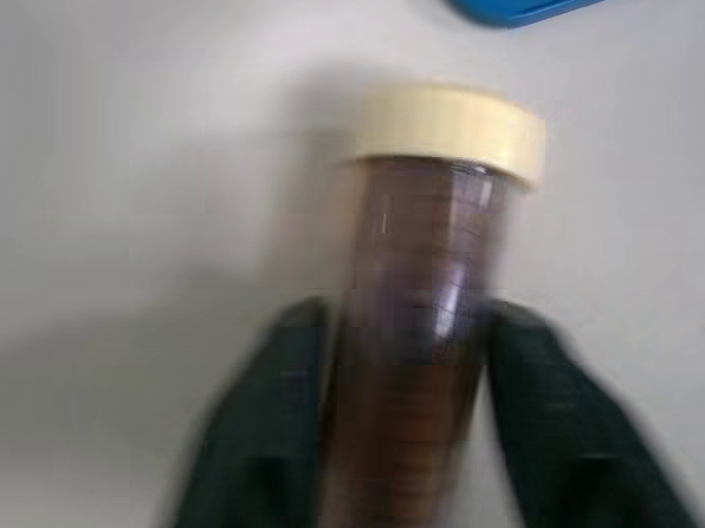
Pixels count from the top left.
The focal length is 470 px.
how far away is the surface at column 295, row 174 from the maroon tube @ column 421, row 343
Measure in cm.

Around 4.8 cm.

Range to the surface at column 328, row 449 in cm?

Estimated at 8.7 cm.

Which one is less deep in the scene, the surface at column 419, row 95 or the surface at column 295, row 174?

Closer: the surface at column 419, row 95

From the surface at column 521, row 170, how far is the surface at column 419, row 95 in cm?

I'd say 2.2 cm.

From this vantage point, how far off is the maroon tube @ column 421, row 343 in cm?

Approximately 8.0 cm.

